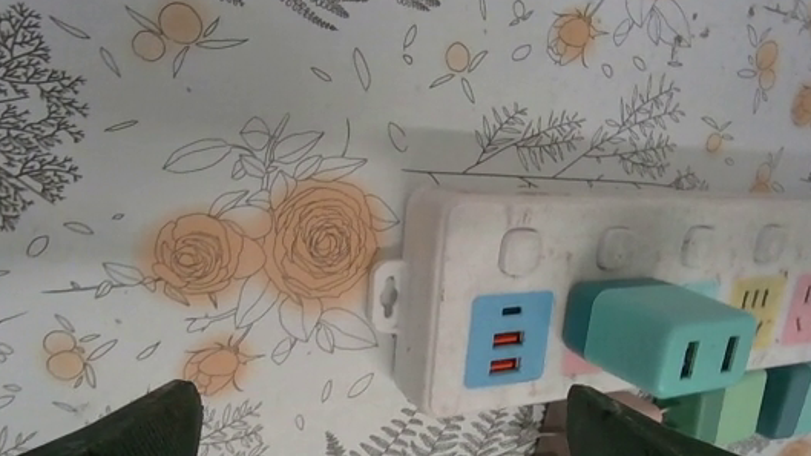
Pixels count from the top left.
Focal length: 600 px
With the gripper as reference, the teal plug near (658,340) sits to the right.
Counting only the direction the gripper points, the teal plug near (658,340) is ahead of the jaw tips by 28mm.
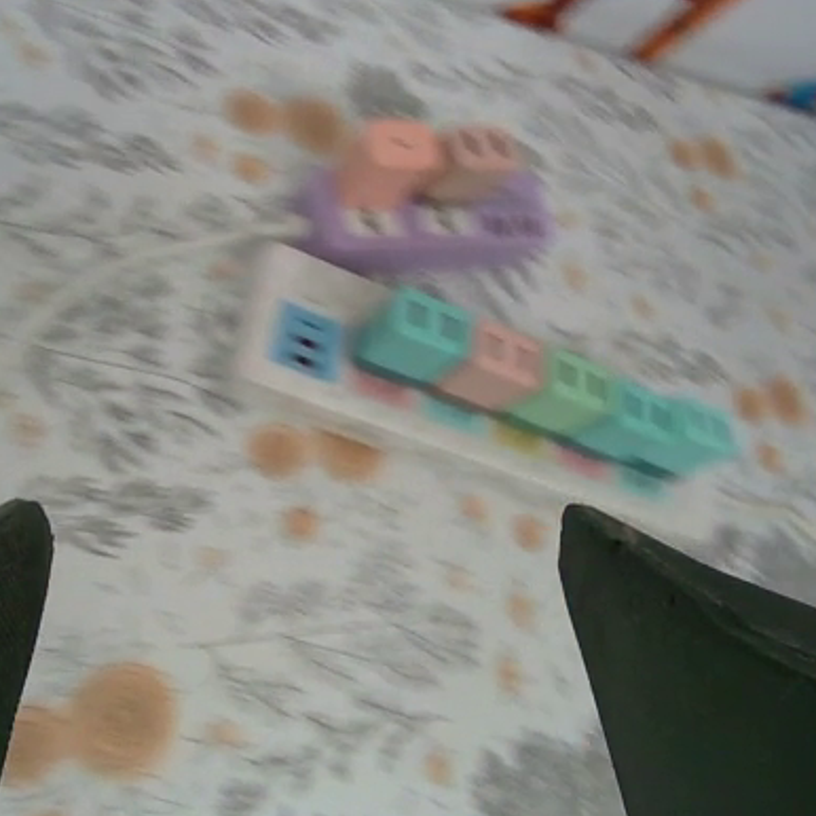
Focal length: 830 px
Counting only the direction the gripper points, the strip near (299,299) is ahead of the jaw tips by 228mm.
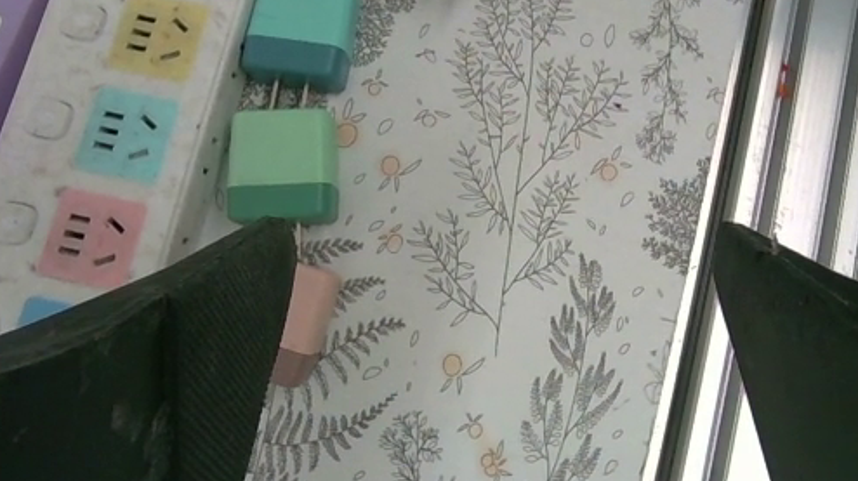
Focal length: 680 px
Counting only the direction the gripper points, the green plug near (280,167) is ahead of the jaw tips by 86mm.
